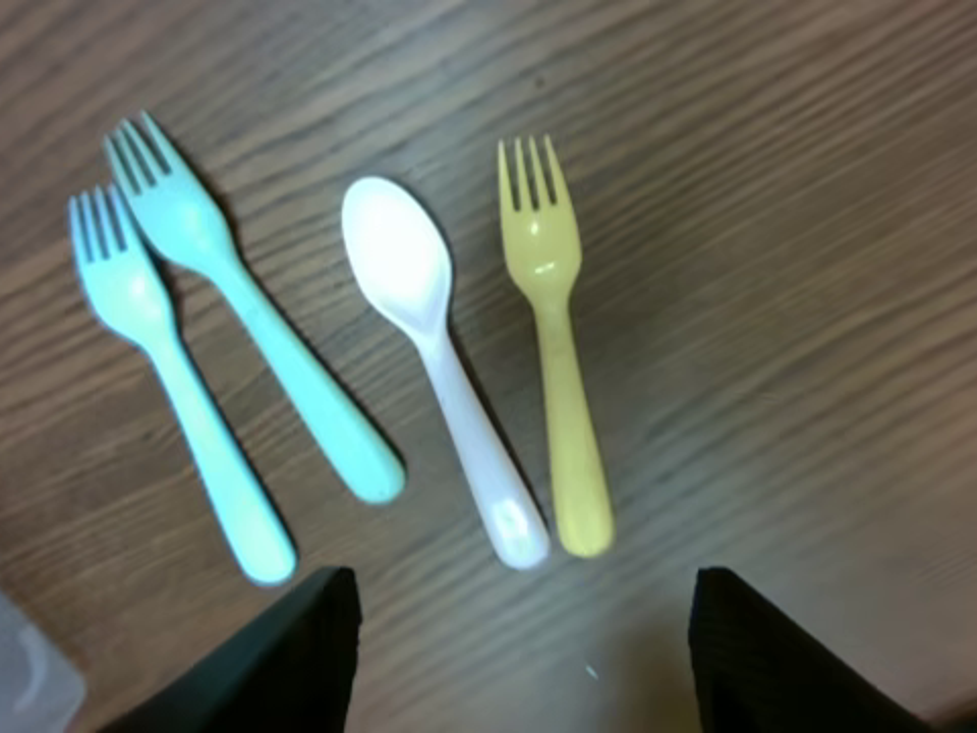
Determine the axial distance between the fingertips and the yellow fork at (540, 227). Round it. 15 cm
